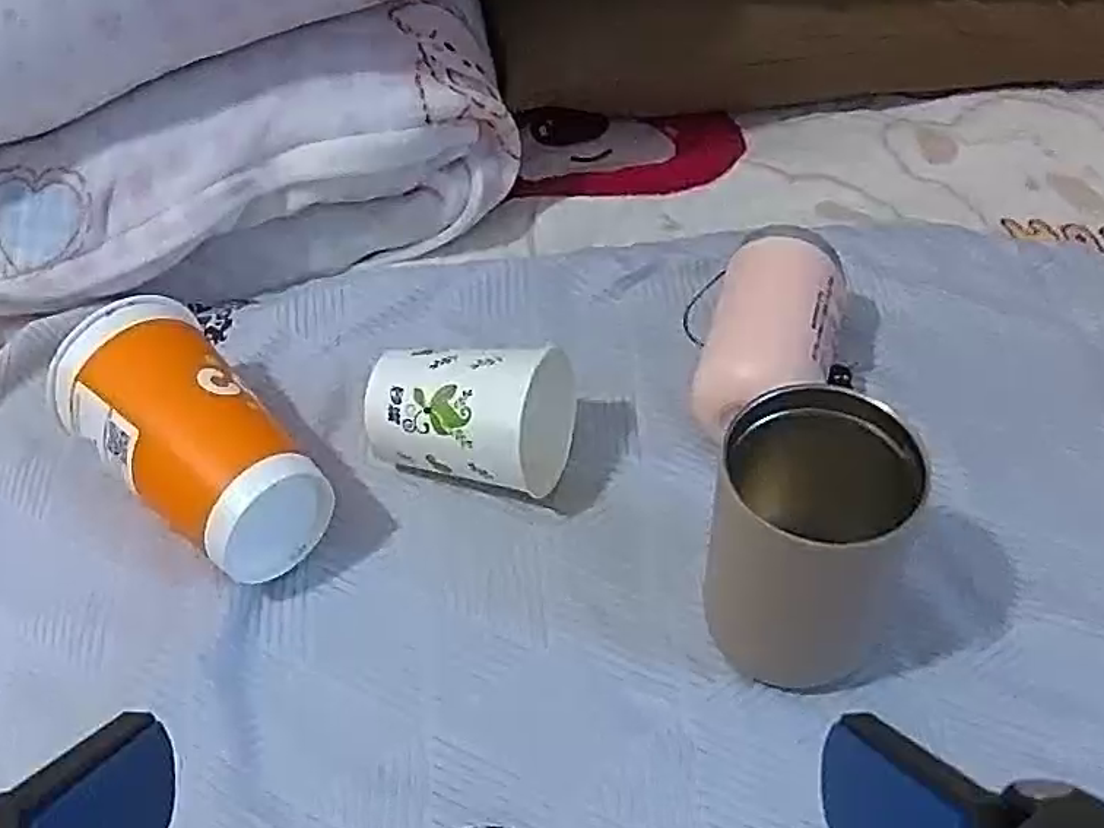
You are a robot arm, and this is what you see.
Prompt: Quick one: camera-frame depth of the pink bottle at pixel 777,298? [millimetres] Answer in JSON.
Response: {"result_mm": 491}

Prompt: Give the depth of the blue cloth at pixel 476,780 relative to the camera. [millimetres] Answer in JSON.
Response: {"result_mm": 412}

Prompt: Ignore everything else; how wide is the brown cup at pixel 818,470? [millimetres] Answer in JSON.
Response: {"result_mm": 67}

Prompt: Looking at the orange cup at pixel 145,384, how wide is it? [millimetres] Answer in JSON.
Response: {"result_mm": 68}

